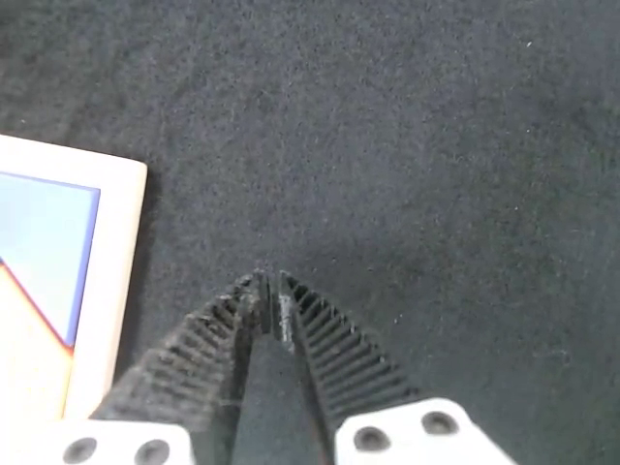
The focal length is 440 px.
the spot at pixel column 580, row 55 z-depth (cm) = 16.3
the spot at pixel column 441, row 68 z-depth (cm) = 15.8
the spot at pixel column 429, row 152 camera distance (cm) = 15.7
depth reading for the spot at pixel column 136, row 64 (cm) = 14.8
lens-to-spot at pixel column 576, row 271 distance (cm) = 16.3
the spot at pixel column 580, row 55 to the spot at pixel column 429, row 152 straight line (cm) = 6.8
